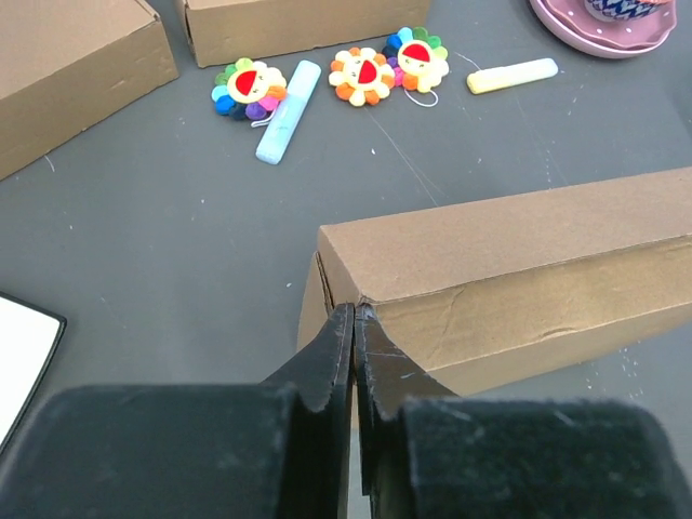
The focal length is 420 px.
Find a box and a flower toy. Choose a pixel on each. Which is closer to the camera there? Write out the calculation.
Box: at (78, 58), depth: about 32.4 cm
Flower toy: at (361, 76), depth: about 42.3 cm
Comparison: 32.4 < 42.3
Closer to the camera: box
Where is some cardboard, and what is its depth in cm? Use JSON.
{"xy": [227, 31], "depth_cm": 39.0}
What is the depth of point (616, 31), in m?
0.51
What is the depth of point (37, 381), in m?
0.28
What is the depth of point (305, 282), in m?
0.36
